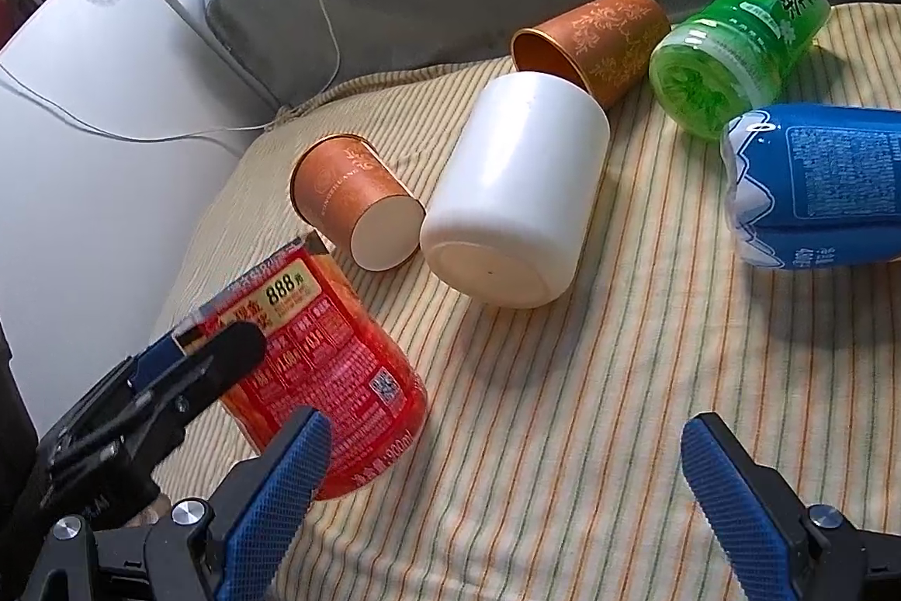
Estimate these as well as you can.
Pulling the copper paper cup at (601, 44) toward the side edge of the photo it's farthest from: left or right?
left

Which side of centre would the green cut bottle at (725, 62) appear on in a copy of this photo wrongly mirrored left-to-right twice, right or left?
right

Which half of the photo could you skip when looking for the copper paper cup at (601, 44), right or left?
left

Reading the photo as a north-up map, which of the copper paper cup at (601, 44) or the white cup at (510, 206) would you reach first when walking in from its northern edge?
the copper paper cup

If a scanner read this picture from top to bottom, which of the copper paper cup at (601, 44) or the white cup at (510, 206) would get scanned first?
the copper paper cup

In a per-half count of items, which half's total, right or left, does the green cut bottle at (725, 62) not add to?
left

